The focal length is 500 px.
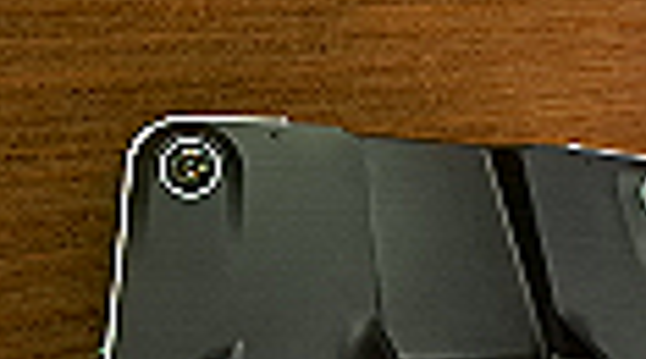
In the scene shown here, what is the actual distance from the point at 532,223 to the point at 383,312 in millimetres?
192

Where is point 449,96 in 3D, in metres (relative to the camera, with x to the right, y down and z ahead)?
(0.224, -0.147, 0.884)

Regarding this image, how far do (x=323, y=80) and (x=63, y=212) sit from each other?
1.408 ft

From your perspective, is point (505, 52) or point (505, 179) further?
point (505, 52)

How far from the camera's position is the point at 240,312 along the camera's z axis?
42.0cm

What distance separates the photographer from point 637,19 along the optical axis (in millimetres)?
1076

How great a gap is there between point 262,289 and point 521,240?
0.292m

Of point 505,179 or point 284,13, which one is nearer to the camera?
point 505,179

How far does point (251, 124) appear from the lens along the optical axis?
0.469m

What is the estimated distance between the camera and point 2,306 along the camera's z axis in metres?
0.624

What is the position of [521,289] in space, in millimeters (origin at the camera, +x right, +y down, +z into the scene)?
(207, 115, 532)

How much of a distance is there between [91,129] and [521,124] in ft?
2.379

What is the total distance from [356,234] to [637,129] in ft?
2.687

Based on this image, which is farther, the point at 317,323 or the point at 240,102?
the point at 240,102

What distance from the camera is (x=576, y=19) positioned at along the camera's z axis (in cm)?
102.1

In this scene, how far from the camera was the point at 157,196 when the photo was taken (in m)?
0.426

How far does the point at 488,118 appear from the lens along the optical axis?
90.0cm

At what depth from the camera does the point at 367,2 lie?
87.0cm

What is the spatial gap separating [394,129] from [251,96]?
243 millimetres

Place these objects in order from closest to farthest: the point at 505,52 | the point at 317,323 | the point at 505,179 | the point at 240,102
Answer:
the point at 317,323
the point at 505,179
the point at 240,102
the point at 505,52

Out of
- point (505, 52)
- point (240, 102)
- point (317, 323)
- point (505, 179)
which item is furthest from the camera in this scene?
point (505, 52)

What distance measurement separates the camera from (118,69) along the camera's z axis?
0.719 metres

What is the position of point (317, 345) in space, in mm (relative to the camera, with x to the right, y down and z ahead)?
(-5, 138, 425)
